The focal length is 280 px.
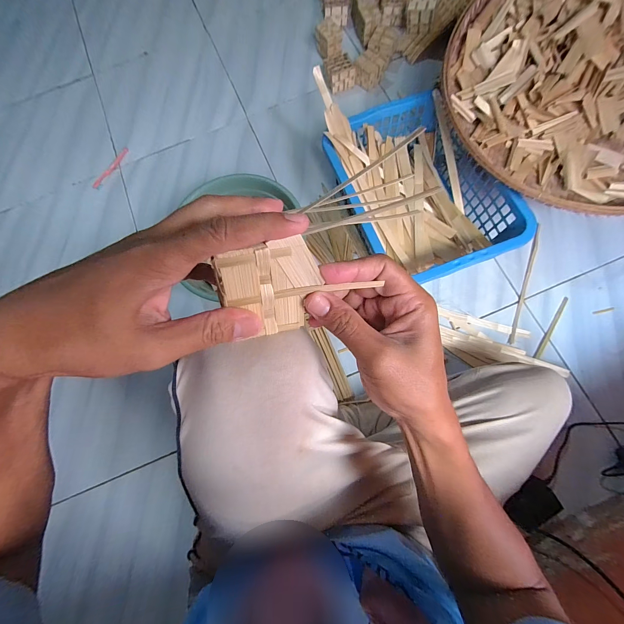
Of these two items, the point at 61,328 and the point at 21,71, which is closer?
the point at 61,328

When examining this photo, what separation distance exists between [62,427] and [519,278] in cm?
110.3

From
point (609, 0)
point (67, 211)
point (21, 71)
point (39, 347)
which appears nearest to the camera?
point (39, 347)

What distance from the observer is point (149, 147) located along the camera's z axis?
79.6cm

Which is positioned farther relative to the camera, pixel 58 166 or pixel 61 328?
pixel 58 166

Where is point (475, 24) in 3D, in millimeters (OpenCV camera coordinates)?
(332, -584, 574)

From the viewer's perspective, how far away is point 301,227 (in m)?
0.159

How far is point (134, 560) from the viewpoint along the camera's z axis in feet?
1.871

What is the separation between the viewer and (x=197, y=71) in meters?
0.864

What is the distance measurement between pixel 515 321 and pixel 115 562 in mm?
988

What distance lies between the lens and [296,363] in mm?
204

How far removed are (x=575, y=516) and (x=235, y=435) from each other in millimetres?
703

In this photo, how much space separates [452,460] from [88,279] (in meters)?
0.279

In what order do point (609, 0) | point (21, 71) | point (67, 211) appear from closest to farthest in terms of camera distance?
point (609, 0) → point (67, 211) → point (21, 71)

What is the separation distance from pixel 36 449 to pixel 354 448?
289mm

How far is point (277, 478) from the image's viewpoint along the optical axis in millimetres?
238

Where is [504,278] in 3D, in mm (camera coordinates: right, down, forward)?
(445, -78, 655)

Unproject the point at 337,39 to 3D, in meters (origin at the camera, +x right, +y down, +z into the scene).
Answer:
(0.070, -0.759, 0.788)

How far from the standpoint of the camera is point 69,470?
2.041ft

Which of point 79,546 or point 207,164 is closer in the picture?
point 79,546

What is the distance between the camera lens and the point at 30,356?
0.137m

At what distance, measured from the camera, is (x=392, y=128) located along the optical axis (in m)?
0.665

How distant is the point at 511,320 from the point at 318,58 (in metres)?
0.900
